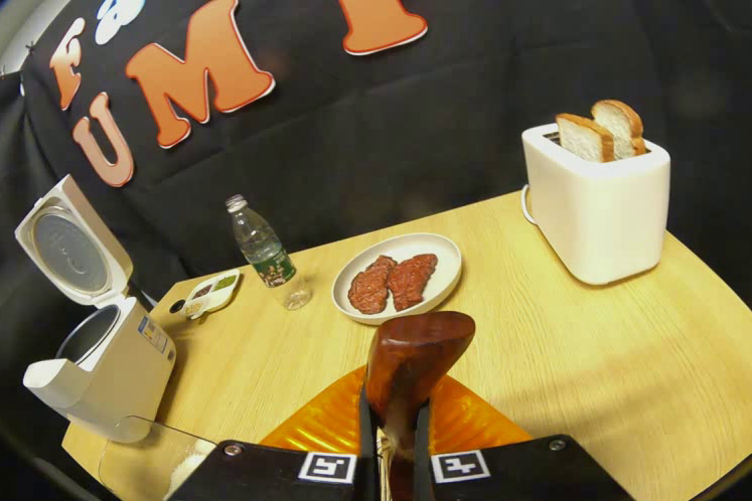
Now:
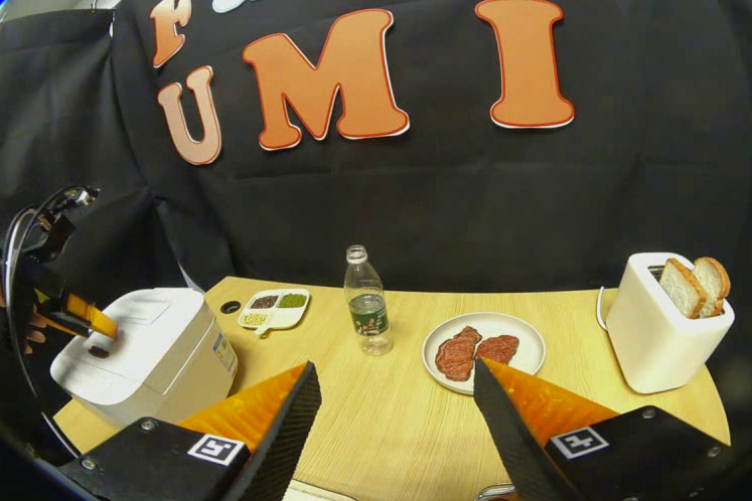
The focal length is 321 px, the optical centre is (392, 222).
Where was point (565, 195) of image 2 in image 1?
[446, 104]
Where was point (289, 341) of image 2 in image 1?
[222, 319]
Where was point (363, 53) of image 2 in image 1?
[220, 35]
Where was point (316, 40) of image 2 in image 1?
[180, 39]
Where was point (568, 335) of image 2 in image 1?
[494, 240]
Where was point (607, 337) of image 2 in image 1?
[538, 230]
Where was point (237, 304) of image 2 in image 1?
[182, 302]
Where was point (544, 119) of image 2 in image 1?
[397, 37]
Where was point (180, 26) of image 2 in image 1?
[75, 67]
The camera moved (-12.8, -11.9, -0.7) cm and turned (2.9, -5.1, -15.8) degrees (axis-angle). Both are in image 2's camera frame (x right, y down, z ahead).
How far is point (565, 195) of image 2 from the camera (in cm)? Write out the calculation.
Same point in image 1: (446, 104)
Lens distortion: too large to triangulate
Depth by eye ~ 56.3 cm
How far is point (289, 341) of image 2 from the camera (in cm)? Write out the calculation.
Same point in image 1: (222, 319)
Lens distortion: too large to triangulate
Depth by eye ~ 57.3 cm
